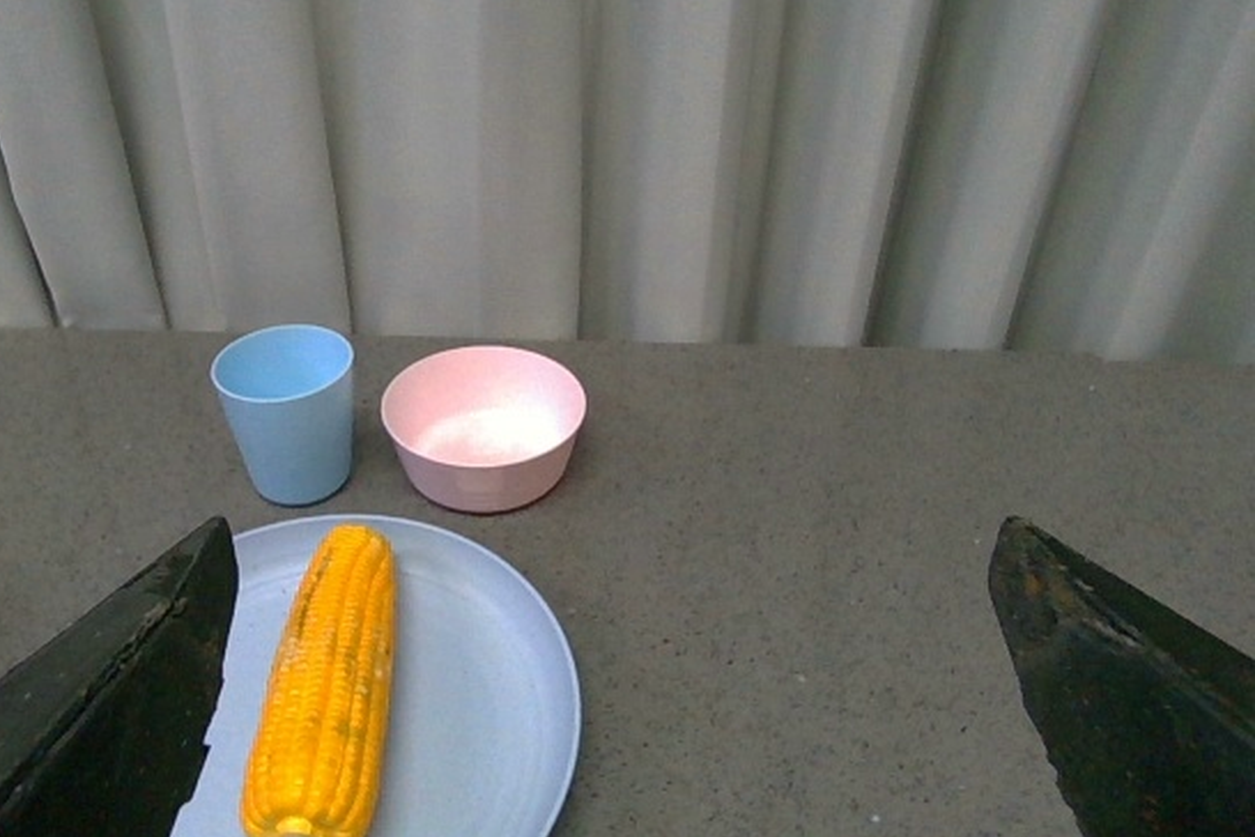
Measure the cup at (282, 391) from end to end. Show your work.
Real span: about 10.2 cm
Opposite edges: (282, 327), (282, 504)
Span in the image = 504 - 327 = 177 px
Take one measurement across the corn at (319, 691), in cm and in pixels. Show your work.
Real span: about 4.7 cm
Opposite edges: (269, 684), (387, 702)
Span in the image = sqrt((387 - 269)^2 + (702 - 684)^2) = 119 px
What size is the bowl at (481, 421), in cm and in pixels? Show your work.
Real span: about 11.3 cm
Opposite edges: (387, 428), (578, 428)
Span in the image = 578 - 387 = 191 px
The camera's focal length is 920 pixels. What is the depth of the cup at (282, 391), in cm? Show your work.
Distance = focal length * real span / span in the image = 920 * 10.2 / 177 = 53.0 cm
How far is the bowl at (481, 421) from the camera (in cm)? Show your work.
Distance = focal length * real span / span in the image = 920 * 11.3 / 191 = 54.4 cm
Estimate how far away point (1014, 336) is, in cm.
70.0
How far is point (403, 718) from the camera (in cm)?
39.4
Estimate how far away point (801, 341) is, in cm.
69.5
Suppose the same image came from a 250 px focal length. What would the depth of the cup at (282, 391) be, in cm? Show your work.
Distance = focal length * real span / span in the image = 250 * 10.2 / 177 = 14.4 cm
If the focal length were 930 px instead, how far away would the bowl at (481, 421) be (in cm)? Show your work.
Distance = focal length * real span / span in the image = 930 * 11.3 / 191 = 55.0 cm
